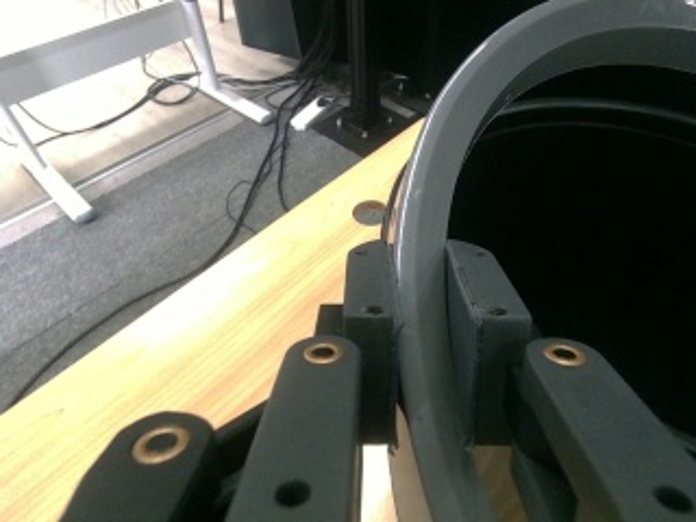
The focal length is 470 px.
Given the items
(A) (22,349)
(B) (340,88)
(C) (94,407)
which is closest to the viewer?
(C) (94,407)

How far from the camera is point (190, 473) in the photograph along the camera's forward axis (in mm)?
55

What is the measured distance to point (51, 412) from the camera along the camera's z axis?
46.6cm

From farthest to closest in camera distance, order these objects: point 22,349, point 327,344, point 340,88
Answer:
point 340,88, point 22,349, point 327,344

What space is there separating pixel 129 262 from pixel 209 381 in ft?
3.63

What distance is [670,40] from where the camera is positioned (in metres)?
0.16

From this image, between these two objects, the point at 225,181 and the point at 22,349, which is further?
the point at 225,181

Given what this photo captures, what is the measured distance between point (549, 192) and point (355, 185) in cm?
46.7

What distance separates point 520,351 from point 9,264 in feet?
5.70

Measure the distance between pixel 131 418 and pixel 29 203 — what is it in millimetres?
1517

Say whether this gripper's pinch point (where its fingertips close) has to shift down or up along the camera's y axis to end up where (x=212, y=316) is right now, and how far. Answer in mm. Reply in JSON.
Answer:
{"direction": "down", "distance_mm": 54}

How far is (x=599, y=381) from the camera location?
63 mm

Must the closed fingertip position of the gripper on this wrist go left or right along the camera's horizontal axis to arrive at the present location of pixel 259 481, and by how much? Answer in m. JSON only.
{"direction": "left", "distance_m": 0.025}

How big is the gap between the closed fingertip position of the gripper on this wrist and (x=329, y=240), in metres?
0.49

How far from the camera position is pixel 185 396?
46.9 centimetres

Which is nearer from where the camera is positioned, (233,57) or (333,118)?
(333,118)

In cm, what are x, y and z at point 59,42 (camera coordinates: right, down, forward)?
(-94.3, -71.8, 159.2)

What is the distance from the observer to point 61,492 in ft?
1.37

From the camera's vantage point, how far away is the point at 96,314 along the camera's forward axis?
4.353 feet

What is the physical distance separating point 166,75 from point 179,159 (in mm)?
631

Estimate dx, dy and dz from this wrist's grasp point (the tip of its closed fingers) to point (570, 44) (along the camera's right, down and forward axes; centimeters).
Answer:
(5.6, -7.7, 3.4)

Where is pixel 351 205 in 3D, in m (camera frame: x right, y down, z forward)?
(0.005, -0.075, 0.641)

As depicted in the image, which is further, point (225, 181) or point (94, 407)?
point (225, 181)

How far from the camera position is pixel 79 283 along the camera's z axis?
1404 mm

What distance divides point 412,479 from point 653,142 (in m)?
0.20

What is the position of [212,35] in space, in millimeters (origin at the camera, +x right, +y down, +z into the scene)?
(-694, -1158, 2456)

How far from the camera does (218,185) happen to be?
1.67 meters
